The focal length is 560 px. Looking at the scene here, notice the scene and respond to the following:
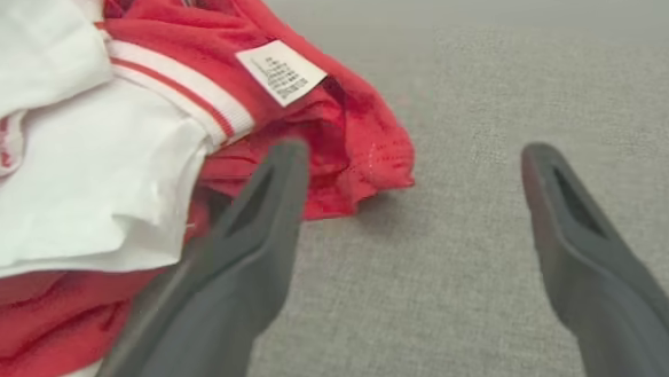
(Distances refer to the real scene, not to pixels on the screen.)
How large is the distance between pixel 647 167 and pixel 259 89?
18.0 cm

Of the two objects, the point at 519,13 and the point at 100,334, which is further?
the point at 519,13

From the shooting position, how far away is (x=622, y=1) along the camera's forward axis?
2.008 feet

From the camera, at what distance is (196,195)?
0.765ft

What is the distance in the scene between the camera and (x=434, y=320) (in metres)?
0.201

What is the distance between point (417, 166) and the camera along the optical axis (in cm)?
26.3

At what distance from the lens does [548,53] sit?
13.79 inches

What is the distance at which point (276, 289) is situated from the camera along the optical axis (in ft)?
0.292

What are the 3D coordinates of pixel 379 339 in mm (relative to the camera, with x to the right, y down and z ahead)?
(16, 51, 199)

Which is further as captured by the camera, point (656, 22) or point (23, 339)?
point (656, 22)

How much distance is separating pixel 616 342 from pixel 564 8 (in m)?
0.678

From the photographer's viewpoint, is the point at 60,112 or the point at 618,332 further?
the point at 60,112

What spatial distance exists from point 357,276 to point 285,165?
12.9 centimetres

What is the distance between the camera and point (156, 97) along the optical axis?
0.689ft

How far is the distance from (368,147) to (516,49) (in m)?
0.193

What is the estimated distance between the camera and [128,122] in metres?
0.203

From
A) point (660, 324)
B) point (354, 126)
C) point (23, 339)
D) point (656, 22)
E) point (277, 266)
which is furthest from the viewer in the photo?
point (656, 22)

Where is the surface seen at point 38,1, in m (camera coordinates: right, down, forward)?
(-0.102, -0.065, 0.204)

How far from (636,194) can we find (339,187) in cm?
13.1

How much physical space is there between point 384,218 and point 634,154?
12.7cm

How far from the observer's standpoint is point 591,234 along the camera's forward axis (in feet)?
0.258

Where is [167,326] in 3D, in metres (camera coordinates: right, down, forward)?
(-0.020, 0.017, 0.075)

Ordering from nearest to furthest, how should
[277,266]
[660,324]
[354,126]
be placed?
[660,324], [277,266], [354,126]
